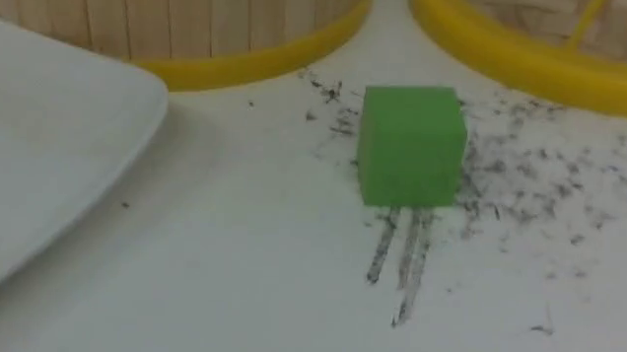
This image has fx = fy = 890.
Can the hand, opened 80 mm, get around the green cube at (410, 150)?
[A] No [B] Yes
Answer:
[B] Yes
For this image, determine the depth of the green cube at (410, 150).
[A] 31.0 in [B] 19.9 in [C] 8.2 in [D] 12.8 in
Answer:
[D] 12.8 in
